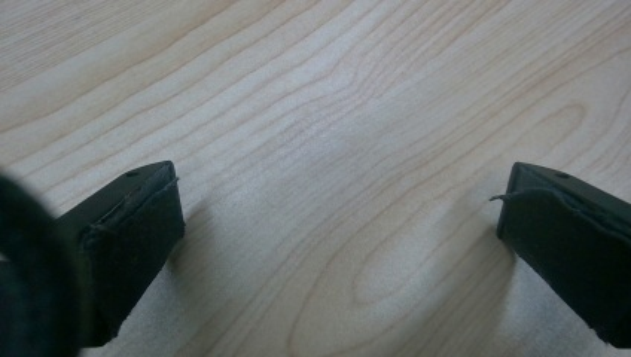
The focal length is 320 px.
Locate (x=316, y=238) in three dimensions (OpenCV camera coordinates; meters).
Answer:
(0.000, 0.018, 0.096)

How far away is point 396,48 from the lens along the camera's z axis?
0.407ft

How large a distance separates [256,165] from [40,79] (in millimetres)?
89

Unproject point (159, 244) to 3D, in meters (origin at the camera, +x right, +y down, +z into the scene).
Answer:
(-0.036, 0.015, 0.074)

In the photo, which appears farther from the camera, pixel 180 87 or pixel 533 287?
pixel 180 87

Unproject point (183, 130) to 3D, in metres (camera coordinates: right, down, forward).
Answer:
(-0.045, -0.017, 0.110)

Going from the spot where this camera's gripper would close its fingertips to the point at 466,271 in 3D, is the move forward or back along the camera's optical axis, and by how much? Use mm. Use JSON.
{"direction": "back", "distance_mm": 19}

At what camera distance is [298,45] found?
0.124 m

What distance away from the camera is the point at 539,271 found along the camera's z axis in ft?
0.244

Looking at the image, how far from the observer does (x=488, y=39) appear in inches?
4.97

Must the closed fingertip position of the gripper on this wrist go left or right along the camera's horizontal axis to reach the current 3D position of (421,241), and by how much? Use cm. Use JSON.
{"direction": "right", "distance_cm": 2.2}

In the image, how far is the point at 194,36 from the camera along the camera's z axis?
0.413 ft

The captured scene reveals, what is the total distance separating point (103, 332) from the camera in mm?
58

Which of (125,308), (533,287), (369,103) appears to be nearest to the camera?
(125,308)

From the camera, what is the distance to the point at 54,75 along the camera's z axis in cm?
11.9

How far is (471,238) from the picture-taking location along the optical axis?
0.316 ft

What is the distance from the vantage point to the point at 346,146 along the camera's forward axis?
0.108 metres

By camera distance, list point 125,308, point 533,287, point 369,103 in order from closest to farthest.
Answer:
1. point 125,308
2. point 533,287
3. point 369,103

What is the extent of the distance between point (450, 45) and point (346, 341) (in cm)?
11.2

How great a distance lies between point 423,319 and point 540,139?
74mm

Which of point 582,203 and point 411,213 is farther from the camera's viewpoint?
point 411,213

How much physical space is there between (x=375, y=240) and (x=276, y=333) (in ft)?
0.125

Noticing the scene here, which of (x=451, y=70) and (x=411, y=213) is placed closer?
(x=411, y=213)

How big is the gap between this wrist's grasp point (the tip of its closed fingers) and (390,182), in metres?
0.016

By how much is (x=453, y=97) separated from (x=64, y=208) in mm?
133

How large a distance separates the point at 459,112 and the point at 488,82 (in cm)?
1.9

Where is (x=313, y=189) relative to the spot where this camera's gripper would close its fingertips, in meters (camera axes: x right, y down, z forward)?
(-0.011, 0.001, -0.010)
